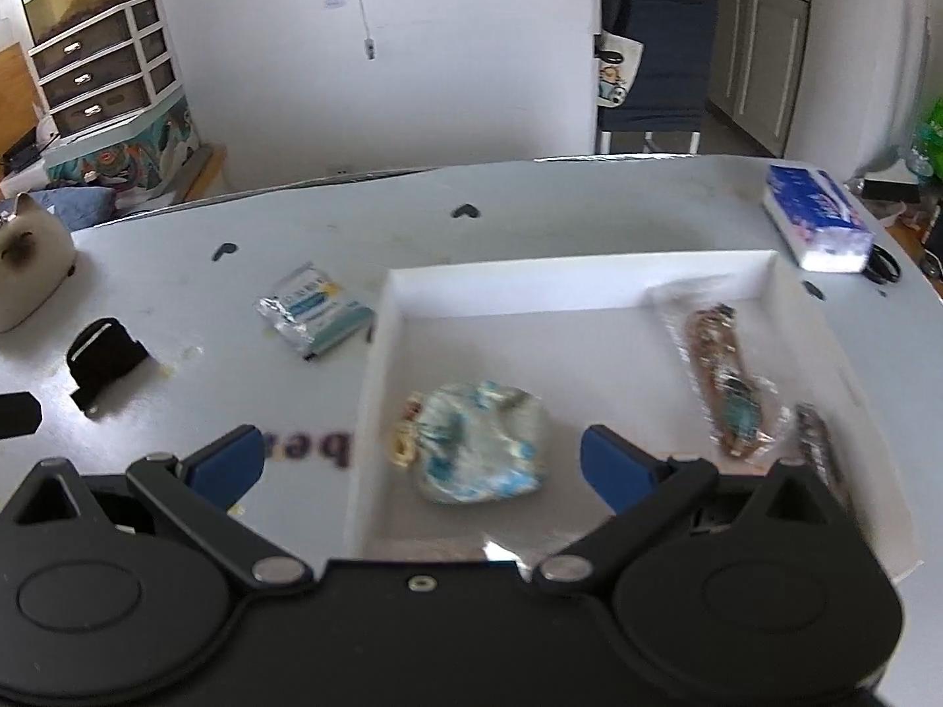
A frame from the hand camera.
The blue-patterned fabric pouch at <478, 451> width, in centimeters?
approx. 8.2 cm
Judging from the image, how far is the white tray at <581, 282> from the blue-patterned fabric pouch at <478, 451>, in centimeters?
approx. 16.3 cm
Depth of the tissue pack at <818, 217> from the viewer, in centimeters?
approx. 33.9 cm
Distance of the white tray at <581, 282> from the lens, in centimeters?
approx. 35.1 cm
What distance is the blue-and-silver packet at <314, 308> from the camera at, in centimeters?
approx. 39.4 cm
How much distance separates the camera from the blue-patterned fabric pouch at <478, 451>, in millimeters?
approx. 250 mm
